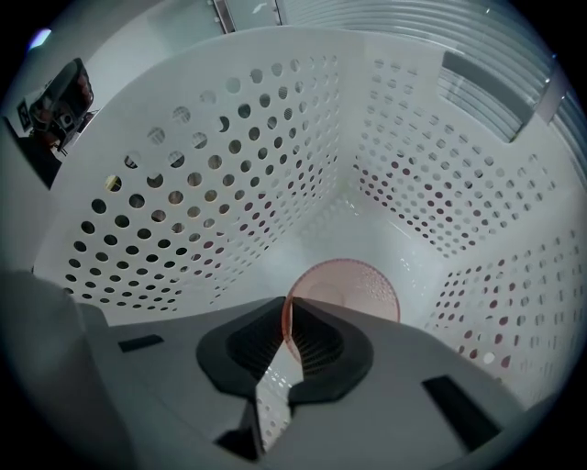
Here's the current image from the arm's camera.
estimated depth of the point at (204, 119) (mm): 80
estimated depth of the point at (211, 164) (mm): 109
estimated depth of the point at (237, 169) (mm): 131
